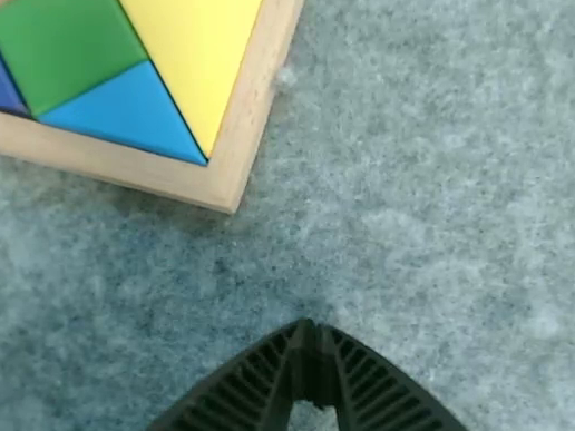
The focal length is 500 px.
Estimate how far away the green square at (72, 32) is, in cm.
13.1
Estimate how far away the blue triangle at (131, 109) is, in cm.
13.5
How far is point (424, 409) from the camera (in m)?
0.093
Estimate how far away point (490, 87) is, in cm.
14.4
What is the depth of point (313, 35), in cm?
14.6
